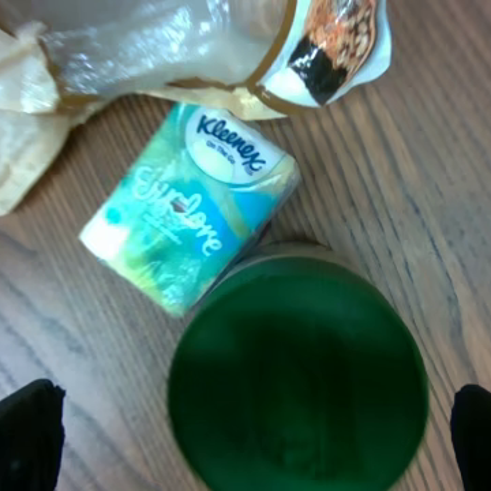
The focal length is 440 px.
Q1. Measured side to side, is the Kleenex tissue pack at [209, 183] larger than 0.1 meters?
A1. no

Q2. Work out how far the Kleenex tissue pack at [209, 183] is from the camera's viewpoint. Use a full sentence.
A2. Looking through the camera, the Kleenex tissue pack at [209, 183] is about 0.162 meters away.

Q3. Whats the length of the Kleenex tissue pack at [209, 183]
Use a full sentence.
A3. The estimated length of the Kleenex tissue pack at [209, 183] is 0.073 meters.

